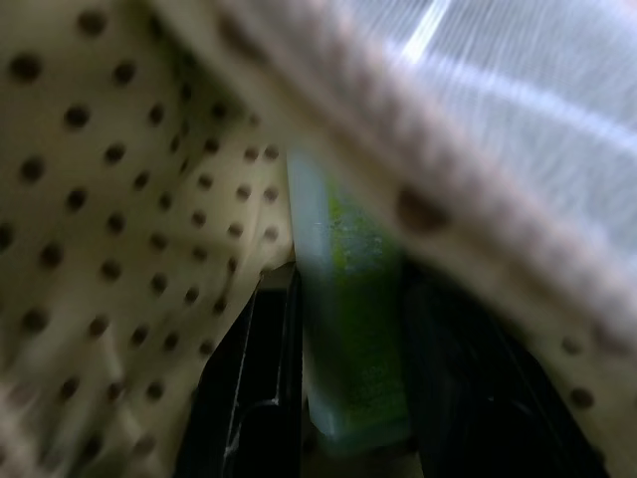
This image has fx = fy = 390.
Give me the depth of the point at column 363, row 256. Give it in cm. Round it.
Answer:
Around 9cm.
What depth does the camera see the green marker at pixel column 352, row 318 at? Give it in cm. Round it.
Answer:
9cm.
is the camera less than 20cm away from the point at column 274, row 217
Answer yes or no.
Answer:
Yes
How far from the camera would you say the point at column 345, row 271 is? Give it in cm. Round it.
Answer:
9cm, roughly.
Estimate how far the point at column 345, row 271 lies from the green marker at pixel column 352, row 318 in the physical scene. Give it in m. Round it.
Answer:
It comes to 0.01m.
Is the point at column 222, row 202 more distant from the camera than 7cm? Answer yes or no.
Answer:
Yes
